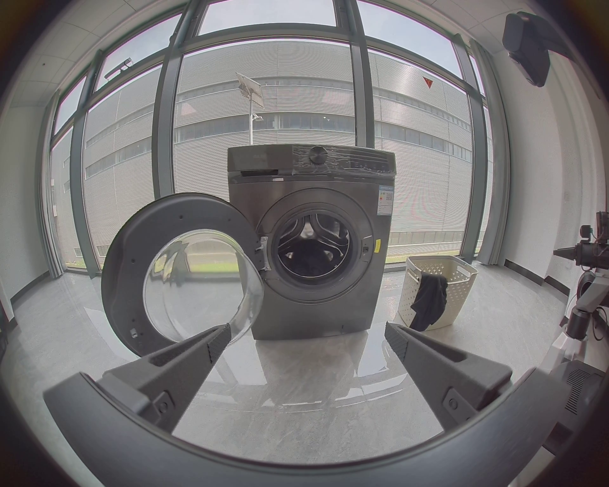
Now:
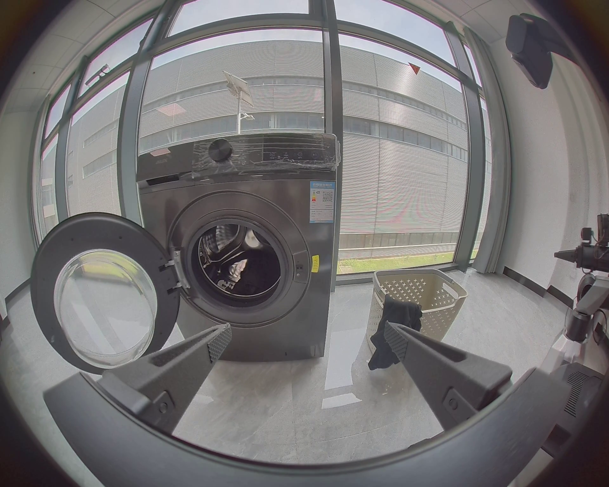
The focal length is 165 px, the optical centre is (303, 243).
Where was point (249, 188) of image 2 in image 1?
[338, 187]
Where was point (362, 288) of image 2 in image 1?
[386, 277]
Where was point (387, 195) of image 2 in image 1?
[406, 195]
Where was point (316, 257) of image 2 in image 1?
[378, 240]
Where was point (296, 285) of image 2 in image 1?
[361, 263]
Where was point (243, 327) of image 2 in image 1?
[312, 303]
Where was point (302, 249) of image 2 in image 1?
[369, 235]
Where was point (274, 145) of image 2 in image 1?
[356, 157]
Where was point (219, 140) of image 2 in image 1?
[316, 147]
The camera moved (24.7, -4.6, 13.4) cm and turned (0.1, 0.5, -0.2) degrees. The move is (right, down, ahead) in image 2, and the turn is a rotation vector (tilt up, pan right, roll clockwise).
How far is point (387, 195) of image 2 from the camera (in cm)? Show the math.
Same point in image 1: (406, 195)
Lens distortion: too large to triangulate
Estimated depth: about 107.8 cm
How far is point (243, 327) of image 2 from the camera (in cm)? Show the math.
Same point in image 1: (312, 303)
Lens distortion: too large to triangulate
Estimated depth: about 52.9 cm
